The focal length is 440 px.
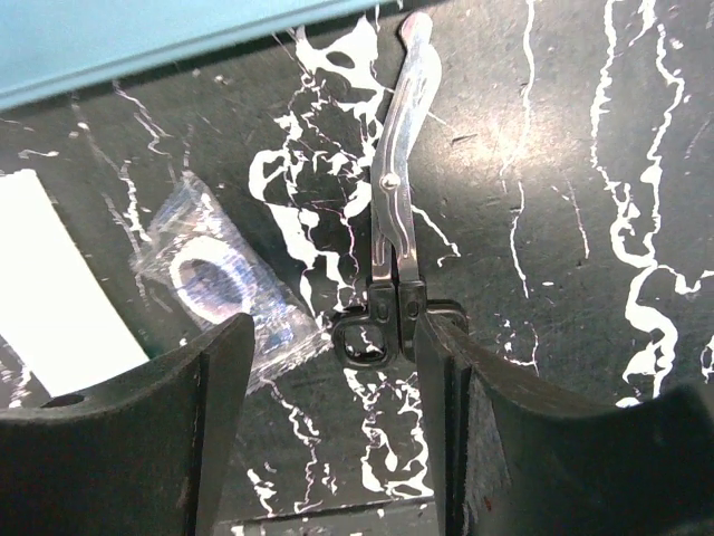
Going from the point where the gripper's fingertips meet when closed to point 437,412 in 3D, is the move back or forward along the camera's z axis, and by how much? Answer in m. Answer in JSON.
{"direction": "back", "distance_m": 0.036}

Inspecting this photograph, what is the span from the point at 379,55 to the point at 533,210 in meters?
0.085

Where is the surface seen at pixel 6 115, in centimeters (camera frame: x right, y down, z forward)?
(-12.7, -5.7, 15.7)

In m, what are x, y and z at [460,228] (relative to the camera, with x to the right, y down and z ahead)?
(0.042, -0.018, 0.180)

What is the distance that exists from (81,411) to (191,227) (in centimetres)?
11.5

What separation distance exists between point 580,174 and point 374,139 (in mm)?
82

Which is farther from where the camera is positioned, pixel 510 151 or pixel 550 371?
pixel 550 371

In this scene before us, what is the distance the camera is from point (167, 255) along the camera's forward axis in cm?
17.0

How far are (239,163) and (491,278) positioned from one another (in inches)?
4.52

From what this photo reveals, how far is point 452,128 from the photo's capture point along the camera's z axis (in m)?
0.161

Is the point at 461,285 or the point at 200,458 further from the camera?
the point at 461,285

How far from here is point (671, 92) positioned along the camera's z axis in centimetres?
15.5

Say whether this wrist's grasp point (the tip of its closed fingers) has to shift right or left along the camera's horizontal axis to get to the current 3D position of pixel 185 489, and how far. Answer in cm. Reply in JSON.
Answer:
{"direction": "left", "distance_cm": 2.6}

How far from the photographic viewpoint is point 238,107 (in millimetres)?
157

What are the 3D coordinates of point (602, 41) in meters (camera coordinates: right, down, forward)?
(0.083, -0.078, 0.147)

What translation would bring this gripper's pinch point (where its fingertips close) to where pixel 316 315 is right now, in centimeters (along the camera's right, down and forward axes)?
(-1.1, 0.3, 5.0)

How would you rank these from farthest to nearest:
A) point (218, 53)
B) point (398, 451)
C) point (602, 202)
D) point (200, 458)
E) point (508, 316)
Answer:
1. point (398, 451)
2. point (508, 316)
3. point (602, 202)
4. point (218, 53)
5. point (200, 458)

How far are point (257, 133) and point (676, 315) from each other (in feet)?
0.661

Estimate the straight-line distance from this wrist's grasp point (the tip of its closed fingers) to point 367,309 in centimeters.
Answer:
4.8

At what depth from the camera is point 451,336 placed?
4.62 inches

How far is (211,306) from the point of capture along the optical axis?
17.9cm

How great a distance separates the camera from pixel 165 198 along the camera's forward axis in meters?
0.172

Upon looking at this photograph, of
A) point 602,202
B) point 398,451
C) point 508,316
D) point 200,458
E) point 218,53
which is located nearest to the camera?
point 200,458

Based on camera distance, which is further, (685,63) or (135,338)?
(135,338)

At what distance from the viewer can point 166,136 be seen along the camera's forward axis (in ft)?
0.529

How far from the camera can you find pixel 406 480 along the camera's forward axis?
25.5 centimetres

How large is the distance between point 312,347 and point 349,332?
0.063ft
